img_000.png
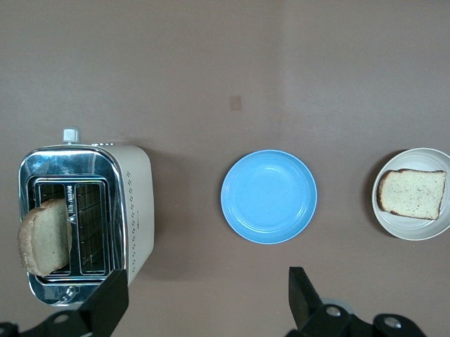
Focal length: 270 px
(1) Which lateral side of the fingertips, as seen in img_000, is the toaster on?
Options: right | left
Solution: left
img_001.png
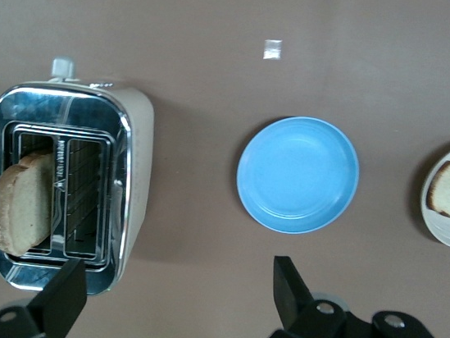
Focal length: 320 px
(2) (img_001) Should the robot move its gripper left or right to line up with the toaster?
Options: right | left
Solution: left
